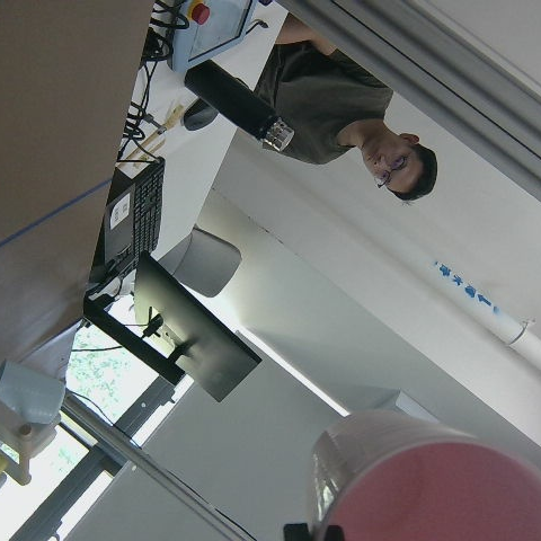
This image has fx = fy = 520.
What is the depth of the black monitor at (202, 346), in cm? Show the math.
True size ≈ 31.2 cm
Opposite edges: (135, 284), (240, 381)
Apparent size = sqrt((240 - 135)^2 + (381 - 284)^2) = 143 px
Distance from the camera = focal length * true size / apparent size = 520 * 31.2 / 143 = 113.5 cm
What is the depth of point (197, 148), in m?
1.307
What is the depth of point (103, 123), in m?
0.645
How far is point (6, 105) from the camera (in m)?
0.481
